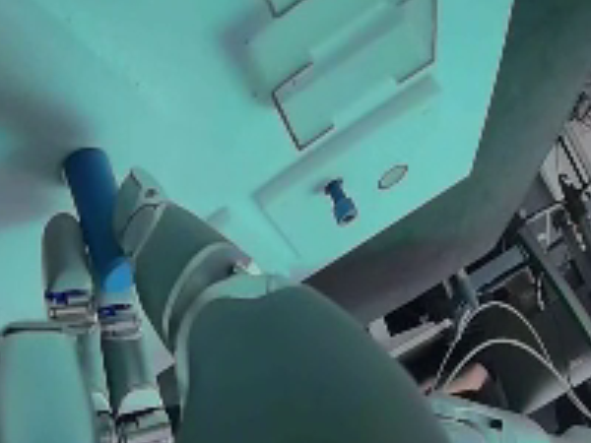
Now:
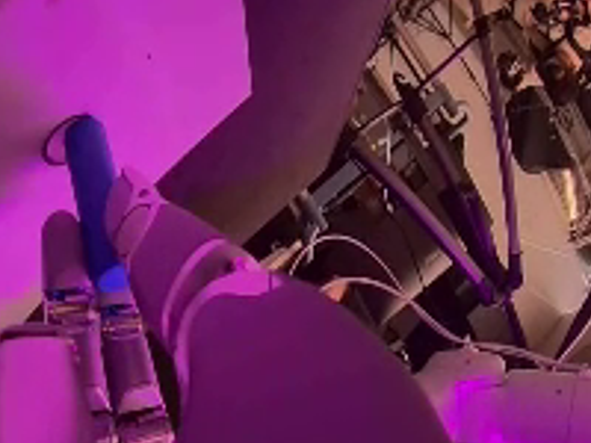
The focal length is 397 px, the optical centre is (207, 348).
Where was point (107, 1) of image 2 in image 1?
[433, 112]
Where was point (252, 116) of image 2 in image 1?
[463, 191]
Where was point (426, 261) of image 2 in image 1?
[577, 360]
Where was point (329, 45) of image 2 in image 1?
[519, 150]
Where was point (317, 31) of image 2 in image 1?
[515, 140]
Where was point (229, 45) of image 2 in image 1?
[468, 143]
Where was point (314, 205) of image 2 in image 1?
[469, 286]
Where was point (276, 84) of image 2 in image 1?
[482, 171]
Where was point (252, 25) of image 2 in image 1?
[482, 133]
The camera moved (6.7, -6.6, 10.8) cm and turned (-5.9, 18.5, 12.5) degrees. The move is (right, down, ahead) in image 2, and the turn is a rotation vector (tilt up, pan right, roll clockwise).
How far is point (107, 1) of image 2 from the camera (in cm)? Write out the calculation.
In image 1: (433, 112)
Lens distortion: too large to triangulate
Depth ≈ 10.0 cm
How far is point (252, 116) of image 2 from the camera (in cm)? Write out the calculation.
In image 1: (463, 191)
Lens distortion: too large to triangulate
Depth ≈ 25.7 cm
